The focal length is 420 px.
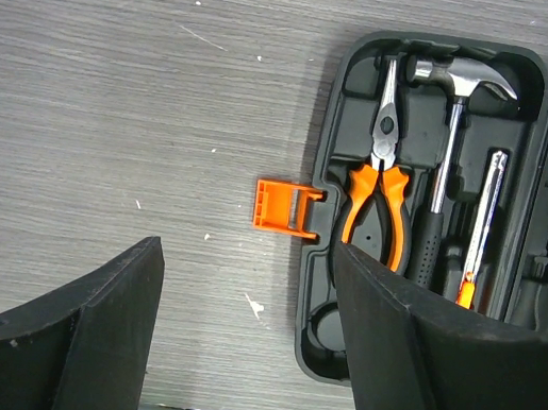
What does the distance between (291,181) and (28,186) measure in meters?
0.195

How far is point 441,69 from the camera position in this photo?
0.280 m

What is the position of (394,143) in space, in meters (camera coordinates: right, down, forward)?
(0.081, -0.042, 0.287)

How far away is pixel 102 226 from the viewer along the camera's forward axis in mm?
309

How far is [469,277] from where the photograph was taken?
1.012ft

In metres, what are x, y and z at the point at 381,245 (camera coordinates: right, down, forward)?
(0.077, 0.029, 0.304)

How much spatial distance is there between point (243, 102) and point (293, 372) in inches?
8.67

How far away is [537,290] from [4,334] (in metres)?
0.350

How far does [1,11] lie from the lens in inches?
10.75

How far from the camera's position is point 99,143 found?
296 millimetres

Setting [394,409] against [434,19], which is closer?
[394,409]

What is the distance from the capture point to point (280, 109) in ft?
0.989

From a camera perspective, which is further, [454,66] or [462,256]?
[462,256]

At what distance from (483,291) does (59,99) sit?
1.106 ft

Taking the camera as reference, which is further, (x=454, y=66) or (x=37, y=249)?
(x=37, y=249)

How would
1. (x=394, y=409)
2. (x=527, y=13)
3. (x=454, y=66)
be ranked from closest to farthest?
(x=394, y=409)
(x=454, y=66)
(x=527, y=13)

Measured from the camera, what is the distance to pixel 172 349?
1.097ft

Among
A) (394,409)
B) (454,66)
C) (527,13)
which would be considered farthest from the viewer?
(527,13)

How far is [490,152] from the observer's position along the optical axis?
0.956ft

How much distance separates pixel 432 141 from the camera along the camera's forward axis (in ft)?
0.942

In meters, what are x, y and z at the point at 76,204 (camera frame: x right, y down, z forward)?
(-0.148, 0.000, 0.304)

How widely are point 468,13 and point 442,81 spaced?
0.198 feet

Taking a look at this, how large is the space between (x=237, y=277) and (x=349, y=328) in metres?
0.206
